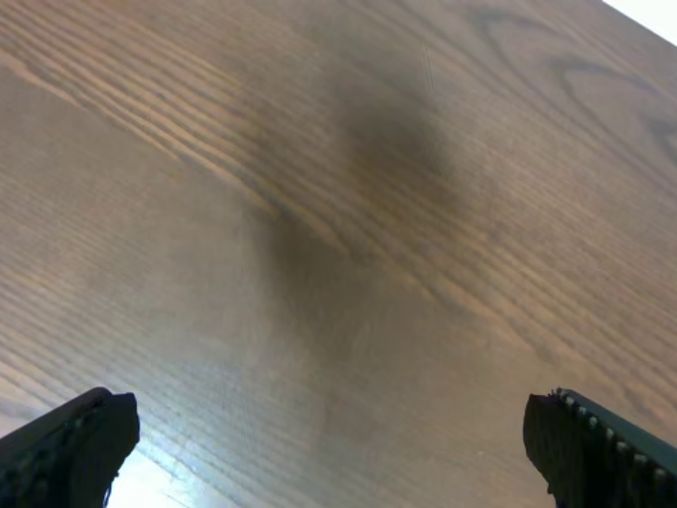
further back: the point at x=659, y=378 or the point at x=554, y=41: the point at x=554, y=41
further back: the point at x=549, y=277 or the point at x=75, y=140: the point at x=549, y=277
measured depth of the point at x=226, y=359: 30.7 cm
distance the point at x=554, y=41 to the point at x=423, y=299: 28.2 cm
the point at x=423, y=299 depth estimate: 34.3 cm
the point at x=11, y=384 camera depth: 27.9 cm
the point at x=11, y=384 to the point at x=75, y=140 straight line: 16.6 cm
